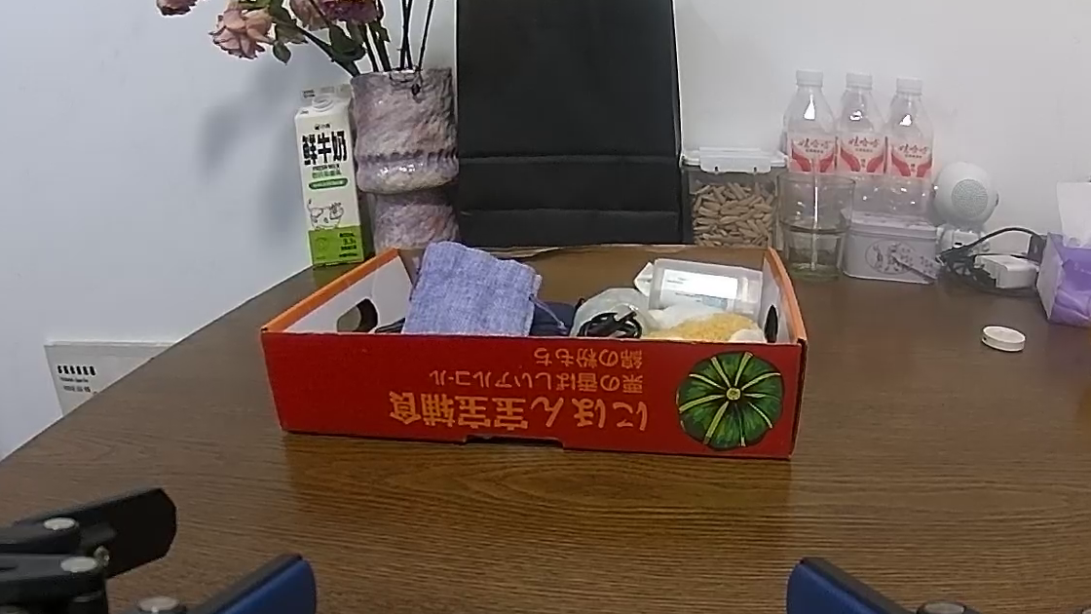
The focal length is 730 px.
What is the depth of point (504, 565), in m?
0.331
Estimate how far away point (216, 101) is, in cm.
96.6
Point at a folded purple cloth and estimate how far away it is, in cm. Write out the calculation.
Position in the image: (470, 303)
Opposite edges: (415, 285), (536, 303)
Size in pixels = √((536 − 415)² + (303 − 285)²) = 122 px
True size ≈ 8.6 cm
Distance from the camera = focal length × true size / size in pixels = 730 × 8.6 / 122 = 51.5 cm
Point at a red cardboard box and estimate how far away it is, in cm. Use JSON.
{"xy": [539, 403], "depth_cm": 41.4}
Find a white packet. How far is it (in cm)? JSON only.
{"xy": [699, 287], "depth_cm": 53.1}
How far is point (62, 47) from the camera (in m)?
0.976
